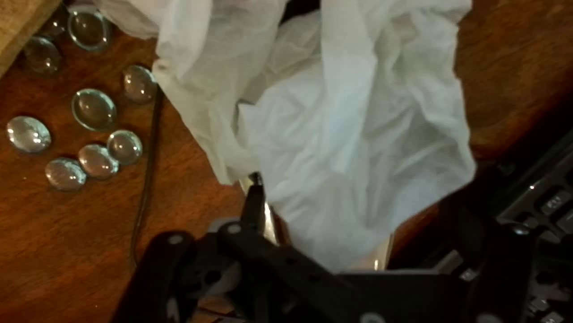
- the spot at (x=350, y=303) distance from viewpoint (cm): 7.4
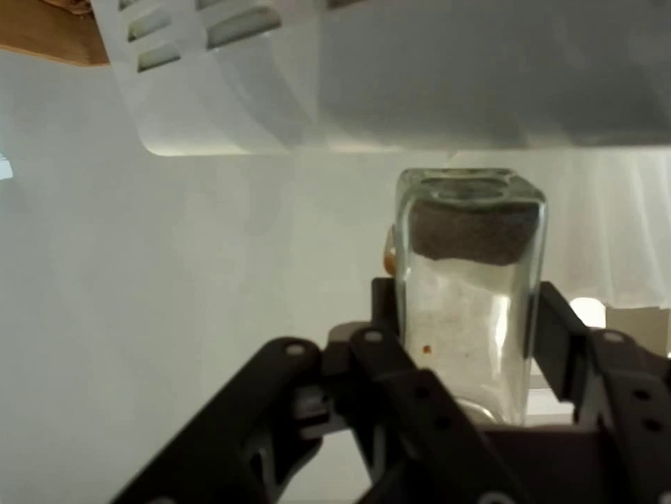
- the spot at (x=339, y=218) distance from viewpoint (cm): 179.1
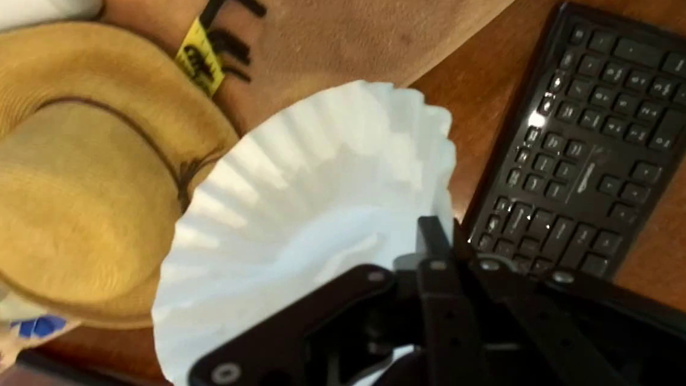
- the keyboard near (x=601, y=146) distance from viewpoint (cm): 35.7
